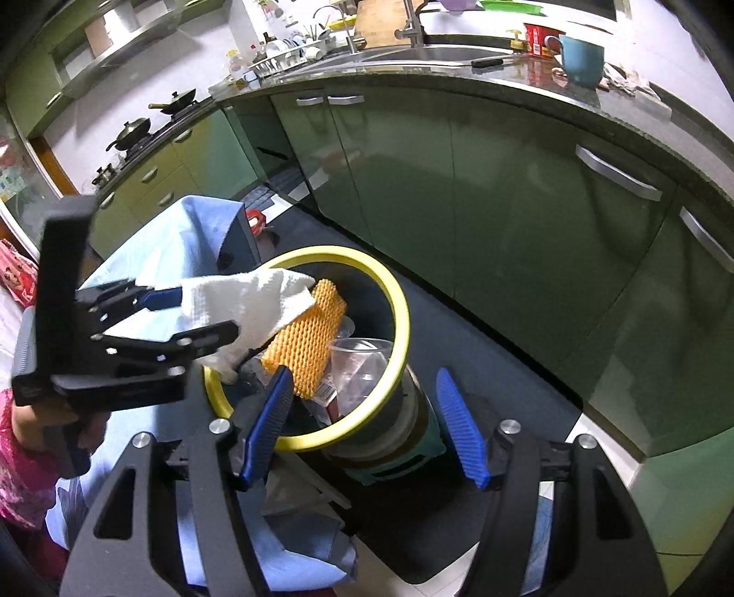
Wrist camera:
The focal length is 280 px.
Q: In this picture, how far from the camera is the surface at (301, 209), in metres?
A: 1.549 metres.
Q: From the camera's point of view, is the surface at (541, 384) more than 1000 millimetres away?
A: No.
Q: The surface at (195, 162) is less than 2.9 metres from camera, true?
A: Yes.
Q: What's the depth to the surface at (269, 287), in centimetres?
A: 27.1 centimetres.
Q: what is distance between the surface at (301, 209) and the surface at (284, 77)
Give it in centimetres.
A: 82.0 centimetres.
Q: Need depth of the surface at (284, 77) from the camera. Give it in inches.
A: 31.5 inches.
